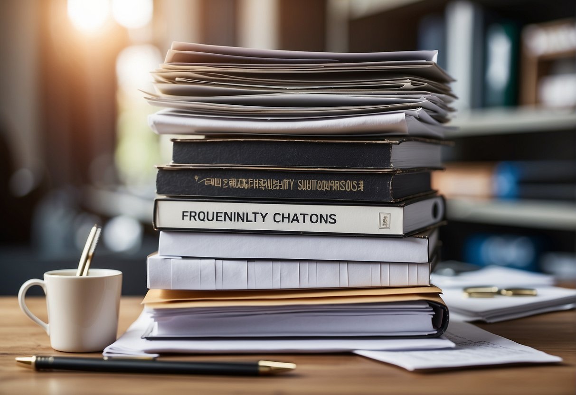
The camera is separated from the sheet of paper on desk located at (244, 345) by 77.2 centimetres.
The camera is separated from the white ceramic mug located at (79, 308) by 78.0 centimetres.
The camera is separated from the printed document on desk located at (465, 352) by 75.5 centimetres.
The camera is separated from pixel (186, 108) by 80.9 centimetres.
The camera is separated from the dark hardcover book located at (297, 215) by 78.4 centimetres.
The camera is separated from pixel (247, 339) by 78.6 centimetres.
